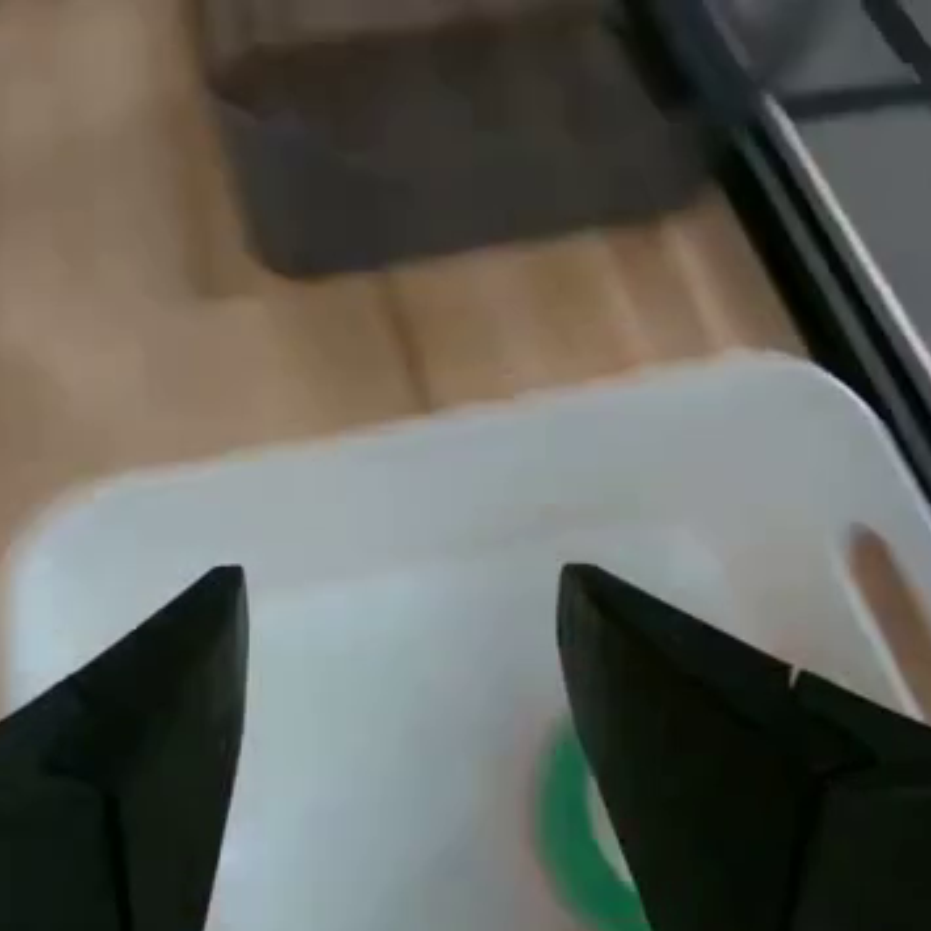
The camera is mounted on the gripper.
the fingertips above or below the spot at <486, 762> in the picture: above
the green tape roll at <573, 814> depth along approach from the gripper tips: 0.05 m
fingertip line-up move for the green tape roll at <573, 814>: 0.04 m to the right / 0.08 m down
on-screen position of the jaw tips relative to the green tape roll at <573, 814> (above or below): above
